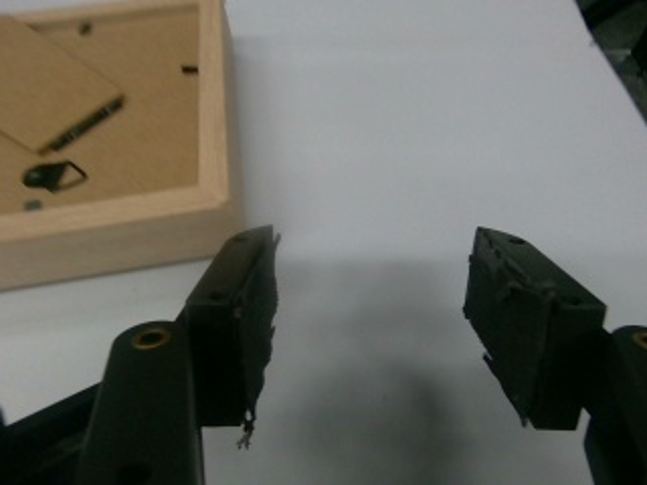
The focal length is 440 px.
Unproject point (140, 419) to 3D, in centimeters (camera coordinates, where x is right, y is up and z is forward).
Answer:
(-2.3, -2.2, 5.4)

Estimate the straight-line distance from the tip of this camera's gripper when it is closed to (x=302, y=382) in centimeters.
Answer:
3.9

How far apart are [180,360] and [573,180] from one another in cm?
15.1

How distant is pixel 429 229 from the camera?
150mm

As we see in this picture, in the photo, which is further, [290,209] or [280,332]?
[290,209]

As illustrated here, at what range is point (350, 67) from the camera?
20.0cm

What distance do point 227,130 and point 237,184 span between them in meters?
0.019

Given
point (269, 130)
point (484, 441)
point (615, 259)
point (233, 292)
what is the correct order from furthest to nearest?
point (269, 130) → point (615, 259) → point (484, 441) → point (233, 292)

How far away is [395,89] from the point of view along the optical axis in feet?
0.625

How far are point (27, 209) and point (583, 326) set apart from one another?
144 mm

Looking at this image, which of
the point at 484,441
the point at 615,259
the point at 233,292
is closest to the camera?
the point at 233,292

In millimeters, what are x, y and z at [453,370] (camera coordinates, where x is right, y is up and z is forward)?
(37, -36, 124)

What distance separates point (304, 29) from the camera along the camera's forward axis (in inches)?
8.62

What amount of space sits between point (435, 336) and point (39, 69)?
0.541ft

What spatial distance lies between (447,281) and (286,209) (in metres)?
0.061

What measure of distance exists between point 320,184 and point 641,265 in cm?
11.0

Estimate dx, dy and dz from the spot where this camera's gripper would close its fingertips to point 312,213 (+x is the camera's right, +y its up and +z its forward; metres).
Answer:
(-0.014, 0.017, 0.044)

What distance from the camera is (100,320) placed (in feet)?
0.452

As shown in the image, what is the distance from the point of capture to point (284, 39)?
0.215m

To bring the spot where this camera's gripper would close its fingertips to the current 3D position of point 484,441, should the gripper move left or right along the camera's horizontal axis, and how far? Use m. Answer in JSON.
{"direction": "right", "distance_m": 0.032}

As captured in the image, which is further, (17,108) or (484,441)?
(17,108)

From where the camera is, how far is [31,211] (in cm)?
12.9

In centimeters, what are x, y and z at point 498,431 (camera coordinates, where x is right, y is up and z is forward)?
(4.6, -5.0, 11.5)

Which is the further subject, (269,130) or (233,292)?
(269,130)

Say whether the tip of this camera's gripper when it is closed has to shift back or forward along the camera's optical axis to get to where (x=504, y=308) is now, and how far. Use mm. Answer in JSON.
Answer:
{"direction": "back", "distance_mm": 29}

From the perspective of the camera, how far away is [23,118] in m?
0.146

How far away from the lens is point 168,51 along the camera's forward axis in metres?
0.170
